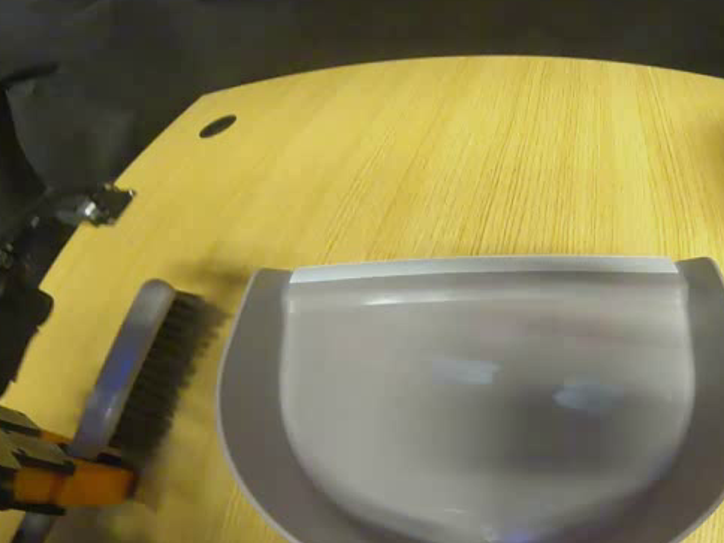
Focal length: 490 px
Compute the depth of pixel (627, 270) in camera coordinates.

~0.174 m.

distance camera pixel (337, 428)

~0.175 m.

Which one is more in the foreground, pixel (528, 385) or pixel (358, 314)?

Pixel (528, 385).

